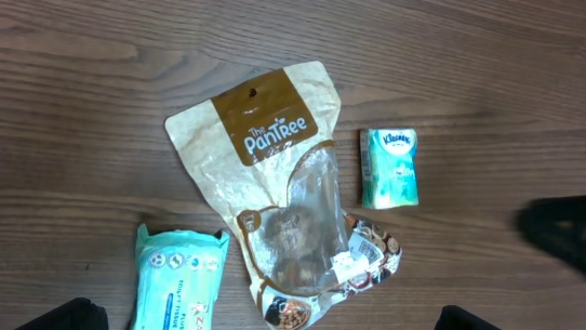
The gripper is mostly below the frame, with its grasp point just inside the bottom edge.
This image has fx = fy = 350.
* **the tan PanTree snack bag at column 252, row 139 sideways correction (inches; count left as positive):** +0.5
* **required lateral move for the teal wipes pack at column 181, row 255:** left
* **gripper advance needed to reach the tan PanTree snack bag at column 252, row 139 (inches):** 8.1
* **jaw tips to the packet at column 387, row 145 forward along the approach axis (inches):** 9.4
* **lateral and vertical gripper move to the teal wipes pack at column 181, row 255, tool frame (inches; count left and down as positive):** +2.8, +4.0
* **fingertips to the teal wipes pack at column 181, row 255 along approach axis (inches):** 6.7
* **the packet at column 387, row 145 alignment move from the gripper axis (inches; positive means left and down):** -4.4, +1.1
